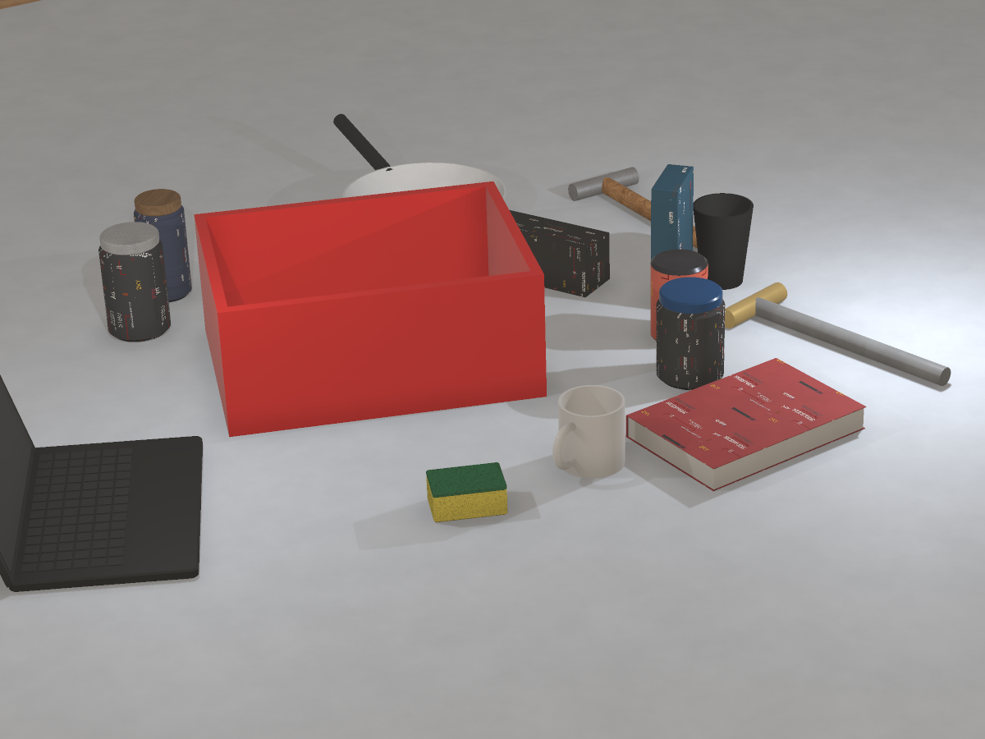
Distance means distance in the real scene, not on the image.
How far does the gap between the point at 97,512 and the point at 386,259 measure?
2.018 ft

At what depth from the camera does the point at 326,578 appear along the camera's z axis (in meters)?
2.55

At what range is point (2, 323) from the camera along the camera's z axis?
313.7 cm

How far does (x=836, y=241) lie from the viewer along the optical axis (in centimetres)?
328.7

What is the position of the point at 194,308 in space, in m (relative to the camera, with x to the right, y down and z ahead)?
(-0.408, -0.084, 3.159)

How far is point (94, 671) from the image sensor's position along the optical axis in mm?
2405

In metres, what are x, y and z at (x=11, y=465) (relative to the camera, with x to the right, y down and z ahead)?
(-0.557, 0.111, 2.677)

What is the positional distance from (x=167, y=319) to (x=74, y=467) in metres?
0.38

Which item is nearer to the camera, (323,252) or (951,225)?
(323,252)

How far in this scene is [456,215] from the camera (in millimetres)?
3083

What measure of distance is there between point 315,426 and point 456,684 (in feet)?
1.90

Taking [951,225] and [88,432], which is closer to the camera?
[88,432]

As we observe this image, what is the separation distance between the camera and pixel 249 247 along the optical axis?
304.2cm

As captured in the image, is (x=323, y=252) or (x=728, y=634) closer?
(x=728, y=634)

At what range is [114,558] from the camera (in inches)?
101.32

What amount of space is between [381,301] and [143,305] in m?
0.41

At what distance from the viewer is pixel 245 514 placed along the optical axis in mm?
2674
